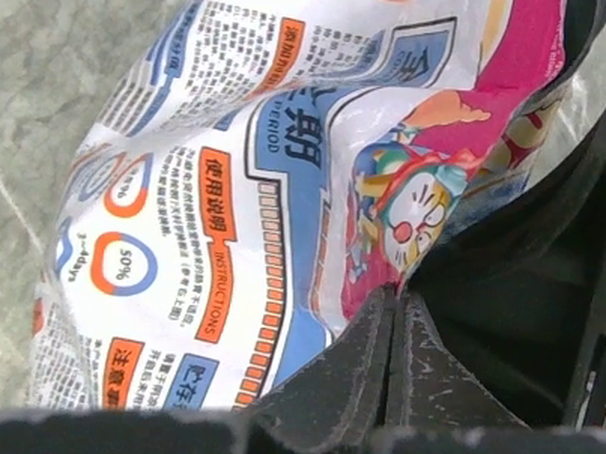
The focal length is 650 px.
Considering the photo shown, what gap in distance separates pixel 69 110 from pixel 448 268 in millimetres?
307

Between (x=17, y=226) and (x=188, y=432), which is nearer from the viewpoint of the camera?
(x=188, y=432)

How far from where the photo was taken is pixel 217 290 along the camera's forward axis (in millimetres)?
197

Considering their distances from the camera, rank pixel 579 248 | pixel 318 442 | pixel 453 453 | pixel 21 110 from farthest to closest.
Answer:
pixel 21 110
pixel 579 248
pixel 318 442
pixel 453 453

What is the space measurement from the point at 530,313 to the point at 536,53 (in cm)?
6.1

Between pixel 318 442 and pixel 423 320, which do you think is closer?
pixel 318 442

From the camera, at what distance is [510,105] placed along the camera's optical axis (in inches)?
5.51

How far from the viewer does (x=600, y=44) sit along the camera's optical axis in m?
0.489

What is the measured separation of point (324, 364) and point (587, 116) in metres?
0.463

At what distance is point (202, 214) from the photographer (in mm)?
198

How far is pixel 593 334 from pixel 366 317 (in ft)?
0.178

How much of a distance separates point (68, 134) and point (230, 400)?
26.0 cm

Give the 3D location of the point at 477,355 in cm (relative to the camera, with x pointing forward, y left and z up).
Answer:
(16.4, -4.5, -3.3)

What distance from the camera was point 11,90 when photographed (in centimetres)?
39.9

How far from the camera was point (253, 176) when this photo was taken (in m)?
0.192

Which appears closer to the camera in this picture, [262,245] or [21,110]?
[262,245]

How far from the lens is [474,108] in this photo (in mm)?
146

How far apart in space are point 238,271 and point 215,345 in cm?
2.2

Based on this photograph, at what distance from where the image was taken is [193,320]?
0.198 metres

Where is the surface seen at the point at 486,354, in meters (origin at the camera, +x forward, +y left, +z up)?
(0.162, -0.047, -0.033)

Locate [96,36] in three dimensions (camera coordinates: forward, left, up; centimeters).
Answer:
(40.7, 11.8, 11.1)

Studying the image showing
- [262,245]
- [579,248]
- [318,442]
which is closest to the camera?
[318,442]

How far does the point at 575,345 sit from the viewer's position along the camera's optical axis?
0.146 meters
